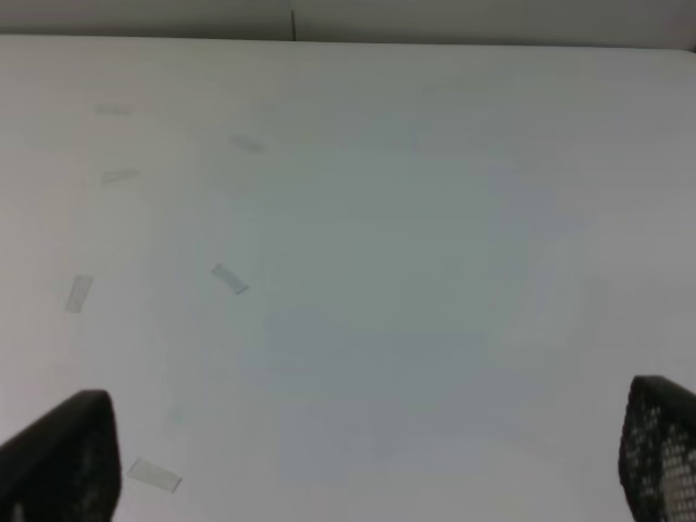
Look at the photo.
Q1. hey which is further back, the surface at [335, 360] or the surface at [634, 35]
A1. The surface at [634, 35], I'd say.

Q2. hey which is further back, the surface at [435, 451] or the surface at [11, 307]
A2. The surface at [11, 307], I'd say.

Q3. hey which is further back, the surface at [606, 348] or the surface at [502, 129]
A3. The surface at [502, 129], I'd say.

